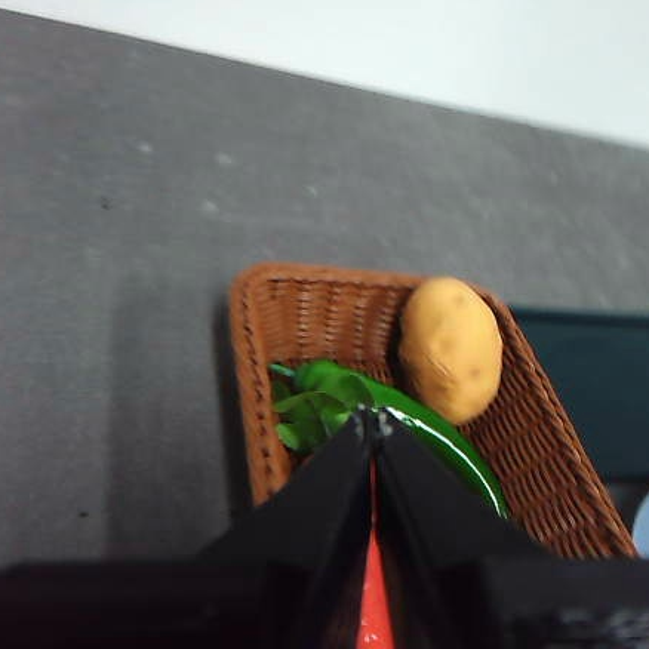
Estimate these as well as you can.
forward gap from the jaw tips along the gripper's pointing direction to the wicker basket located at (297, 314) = 29.0 centimetres
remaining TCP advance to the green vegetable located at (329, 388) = 22.0 centimetres
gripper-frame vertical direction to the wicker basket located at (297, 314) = Down
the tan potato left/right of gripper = Right
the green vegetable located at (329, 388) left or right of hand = Left
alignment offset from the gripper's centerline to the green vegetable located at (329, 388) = 2.5 centimetres to the left, then 10.6 centimetres down
